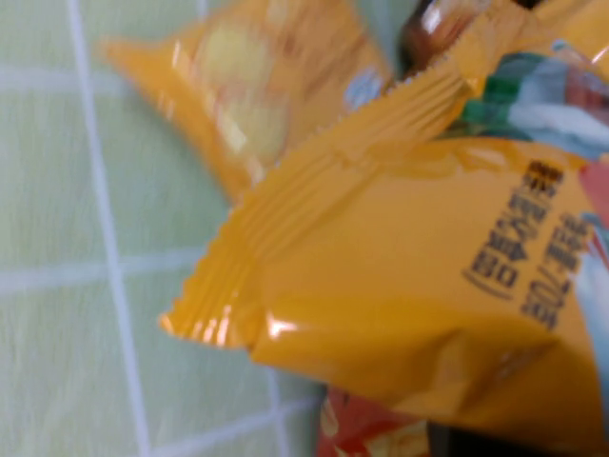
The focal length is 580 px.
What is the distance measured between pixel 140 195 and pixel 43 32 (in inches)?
1.83

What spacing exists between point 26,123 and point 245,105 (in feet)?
0.174

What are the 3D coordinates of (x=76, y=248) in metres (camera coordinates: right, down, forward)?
(-0.056, 0.002, 0.144)

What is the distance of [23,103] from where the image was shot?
0.464 ft

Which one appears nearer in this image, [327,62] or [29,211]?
[29,211]

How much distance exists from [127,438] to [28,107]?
8.5cm

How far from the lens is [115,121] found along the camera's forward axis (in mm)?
154

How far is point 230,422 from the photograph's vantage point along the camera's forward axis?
0.523ft

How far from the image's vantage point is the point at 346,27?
0.550ft

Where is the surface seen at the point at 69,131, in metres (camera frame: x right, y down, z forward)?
(-0.059, -0.028, 0.147)

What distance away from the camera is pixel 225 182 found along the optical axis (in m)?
0.149

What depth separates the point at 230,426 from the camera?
159 mm

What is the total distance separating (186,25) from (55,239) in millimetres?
73

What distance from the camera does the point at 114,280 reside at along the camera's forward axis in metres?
0.148

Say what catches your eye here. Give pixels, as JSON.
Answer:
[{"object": "bag", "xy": [409, 287]}]

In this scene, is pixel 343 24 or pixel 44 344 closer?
pixel 44 344

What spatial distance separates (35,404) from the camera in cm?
13.3
